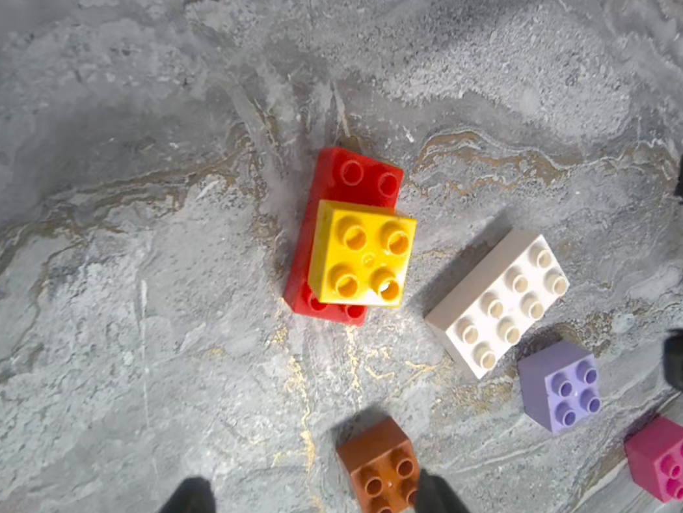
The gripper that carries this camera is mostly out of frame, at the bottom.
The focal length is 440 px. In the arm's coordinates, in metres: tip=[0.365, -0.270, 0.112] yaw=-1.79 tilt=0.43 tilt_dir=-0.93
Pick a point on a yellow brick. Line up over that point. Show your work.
Yellow brick: pixel (362, 239)
Spot straight below the gripper: (250, 347)
Gap right in the image: about 0.035 m
Gap up in the image: about 0.047 m
Image right, in the arm's axes = (cos(yaw), sin(yaw)) = (cos(-1.79), sin(-1.79)) = (-0.217, -0.976)
Image up, in the arm's axes = (-sin(yaw), cos(yaw)) = (0.976, -0.217)
Move = gap right * image right + gap up * image up = 0.035 * (-0.217, -0.976) + 0.047 * (0.976, -0.217) = (0.038, -0.044) m
Target = tip + move = (0.365, -0.270) + (0.038, -0.044) = (0.403, -0.314) m
Distance to move = sqrt(0.038^2 + (-0.044)^2) = 0.058 m
Lined up before the move (within 0.02 m)? 0.058 >= 0.02, so no
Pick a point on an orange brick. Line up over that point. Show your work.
Orange brick: pixel (380, 461)
Spot straight below the gripper: (250, 347)
Gap right in the image: about 0.054 m
Gap up in the image: about -0.051 m
Image right, in the arm's axes = (cos(yaw), sin(yaw)) = (cos(-1.79), sin(-1.79)) = (-0.217, -0.976)
Image up, in the arm's axes = (-sin(yaw), cos(yaw)) = (0.976, -0.217)
Move = gap right * image right + gap up * image up = 0.054 * (-0.217, -0.976) + (-0.051) * (0.976, -0.217) = (-0.061, -0.042) m
Target = tip + move = (0.365, -0.270) + (-0.061, -0.042) = (0.304, -0.312) m
Distance to move = sqrt((-0.061)^2 + (-0.042)^2) = 0.074 m
Lined up before the move (within 0.02 m)? 0.074 >= 0.02, so no
